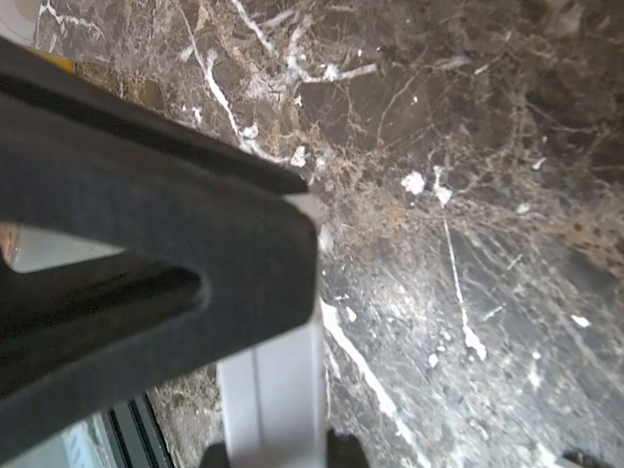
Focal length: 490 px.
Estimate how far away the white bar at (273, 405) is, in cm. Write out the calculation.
Actual size ≈ 1.9 cm
Edges: (221, 408), (326, 402)
Size in the image = sqrt((326 - 221)^2 + (408 - 402)^2) = 105 px
Distance = focal length * actual size / size in the image = 490 * 1.9 / 105 = 8.9 cm
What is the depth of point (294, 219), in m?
0.065
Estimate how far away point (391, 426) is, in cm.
18.4
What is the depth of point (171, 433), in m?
0.294
